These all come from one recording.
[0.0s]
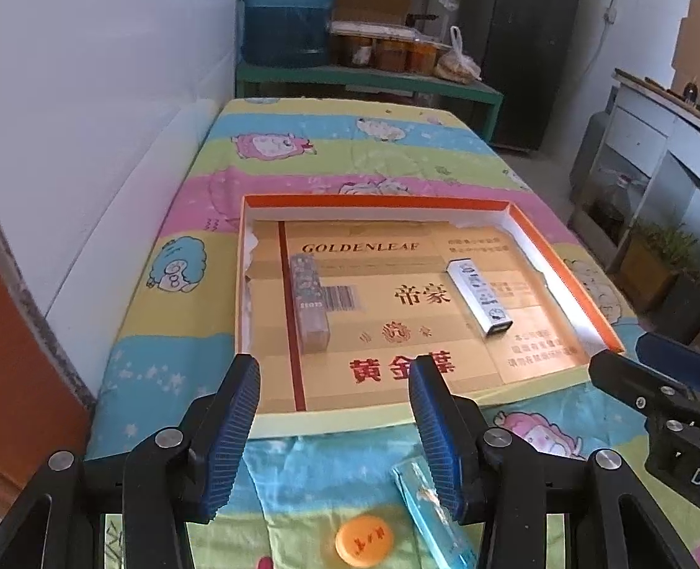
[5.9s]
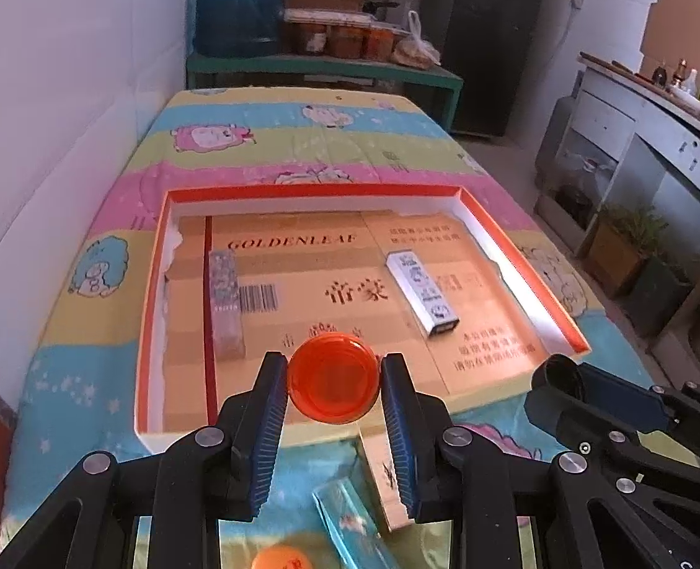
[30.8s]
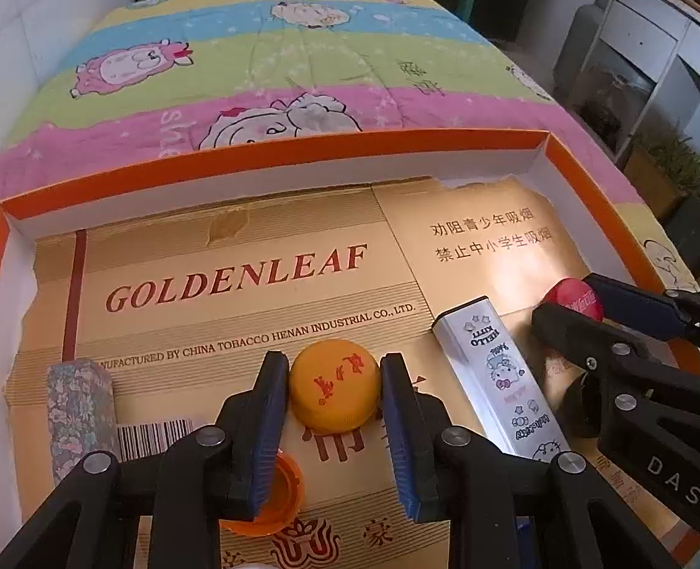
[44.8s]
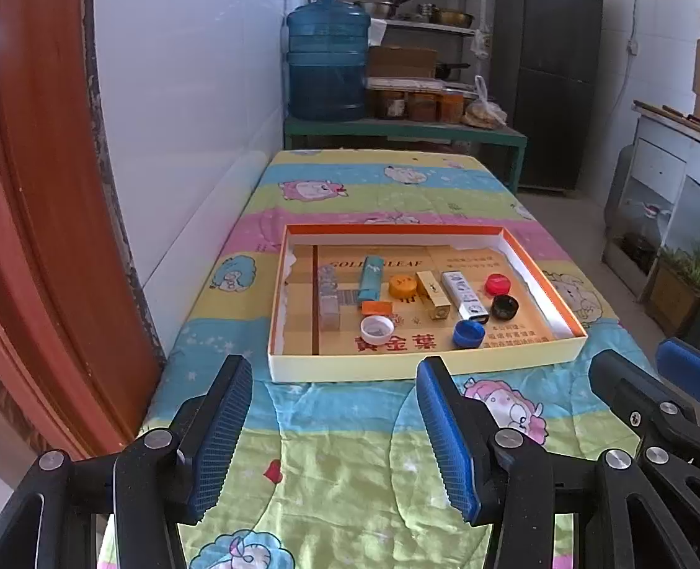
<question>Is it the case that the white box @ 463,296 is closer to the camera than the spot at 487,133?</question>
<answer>yes</answer>
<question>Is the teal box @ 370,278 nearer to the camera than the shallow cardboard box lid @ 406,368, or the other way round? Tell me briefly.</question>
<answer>Going with the shallow cardboard box lid.</answer>
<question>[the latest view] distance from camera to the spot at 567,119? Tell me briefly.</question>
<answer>Close to 192cm.</answer>
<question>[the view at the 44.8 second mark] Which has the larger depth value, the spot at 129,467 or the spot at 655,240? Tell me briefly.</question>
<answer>That would be the spot at 655,240.</answer>
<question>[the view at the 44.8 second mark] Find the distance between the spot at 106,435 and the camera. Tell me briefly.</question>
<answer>It's roughly 25cm from the lens.</answer>
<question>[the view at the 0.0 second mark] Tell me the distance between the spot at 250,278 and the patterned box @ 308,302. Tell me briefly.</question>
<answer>About 7cm.</answer>
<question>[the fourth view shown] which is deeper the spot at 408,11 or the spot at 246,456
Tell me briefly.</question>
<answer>The spot at 408,11 is further.</answer>
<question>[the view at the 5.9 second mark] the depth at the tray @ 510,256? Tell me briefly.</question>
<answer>That's 33cm.</answer>
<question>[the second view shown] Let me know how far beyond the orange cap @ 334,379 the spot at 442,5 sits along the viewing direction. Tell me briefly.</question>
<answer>by 150cm</answer>
